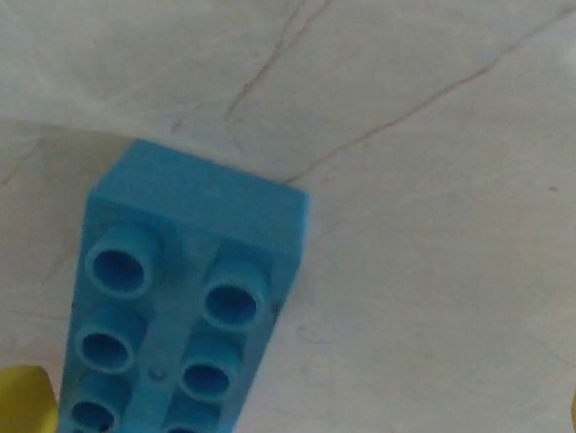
[request] Report the depth value at the light blue lego at (185, 320). Give it in inches. No need to be exact. Don't use digits.
[reply] Three inches
[request] What's the camera's distance to point (198, 88)? Give it in inches. No need to be exact. Don't use digits.
[reply] Three inches
[request] Checking: how far is point (571, 247) from my camera right now? Give it in inches. No need to be exact. Don't use digits.
[reply] Four inches
[request] Say the depth of point (523, 56). Give it in inches. No need to be exact. Don't use digits.
[reply] Three inches
[request] What's the depth to point (71, 389)? Give it in inches. No need to be exact. Don't use digits.
[reply] Four inches
[request] How far is point (187, 267) from where the picture was taken? Give it in inches. No need to be exact. Don't use digits.
[reply] Three inches
[request] How far is point (137, 195) from me, looking through this camera? Give it in inches. No need to be exact. Don't use digits.
[reply] Three inches
[request] camera to point (405, 77) distance pls
Give it in inches. No need to be exact. Don't use digits.
[reply] Three inches
